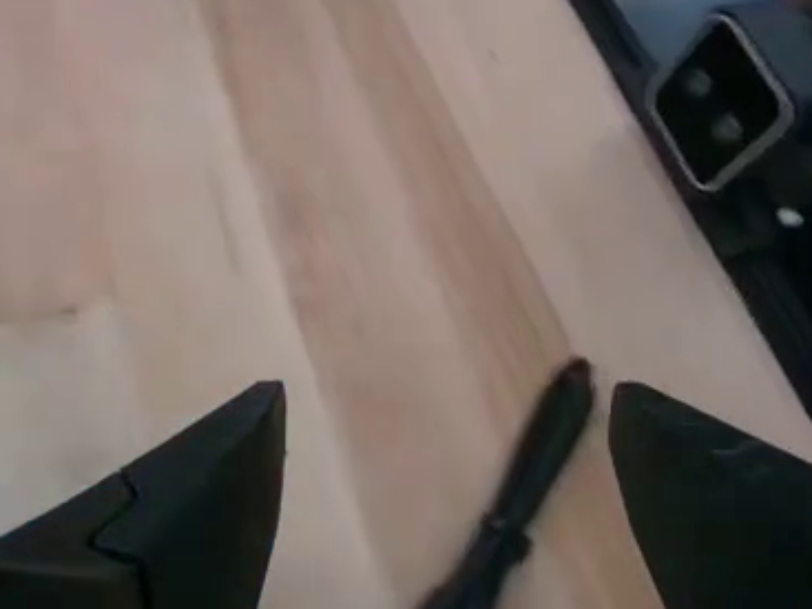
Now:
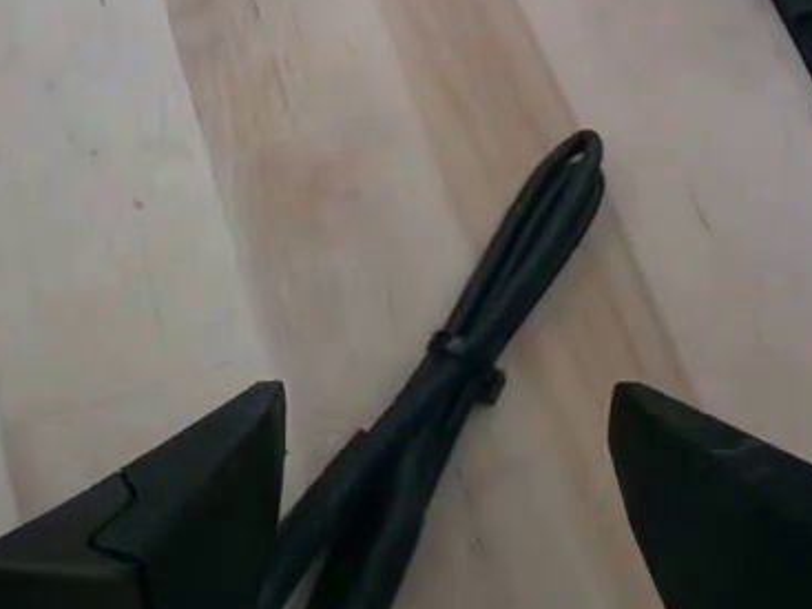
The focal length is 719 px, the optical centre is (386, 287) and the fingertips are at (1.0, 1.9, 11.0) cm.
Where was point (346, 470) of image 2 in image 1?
out of view
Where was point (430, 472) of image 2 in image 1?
out of view
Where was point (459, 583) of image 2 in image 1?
out of view
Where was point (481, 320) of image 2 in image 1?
[514, 501]
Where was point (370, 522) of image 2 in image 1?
out of view
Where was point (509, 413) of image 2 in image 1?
[537, 570]
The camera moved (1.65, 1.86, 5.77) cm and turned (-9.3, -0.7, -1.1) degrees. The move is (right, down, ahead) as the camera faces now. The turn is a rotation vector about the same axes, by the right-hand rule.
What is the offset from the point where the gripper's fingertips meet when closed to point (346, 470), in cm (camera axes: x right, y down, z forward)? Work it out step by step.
Match in image 1: out of view, so can't triangulate
Depth ≈ 11.4 cm
Right of the camera = (x - centre x) * depth / focal length = (346 - 386) * 11.4 / 719 = -0.6 cm
Down from the camera = (y - centre y) * depth / focal length = (470 - 287) * 11.4 / 719 = 2.9 cm
Offset = (right, down, depth) - fingertips = (-0.6, 2.9, 11.4) - (1.0, 1.9, 11.0) = (-1.6, 1.0, 0.4) cm
Would closing now pinch that exact spot? maybe
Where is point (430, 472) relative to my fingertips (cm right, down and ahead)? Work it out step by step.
Match in image 1: out of view, so can't triangulate
Depth ≈ 11.7 cm
Right of the camera = (x - centre x) * depth / focal length = (430 - 386) * 11.7 / 719 = 0.7 cm
Down from the camera = (y - centre y) * depth / focal length = (472 - 287) * 11.7 / 719 = 3.0 cm
Offset = (right, down, depth) - fingertips = (0.7, 3.0, 11.7) - (1.0, 1.9, 11.0) = (-0.3, 1.1, 0.7) cm
Would closing now pinch that exact spot? maybe
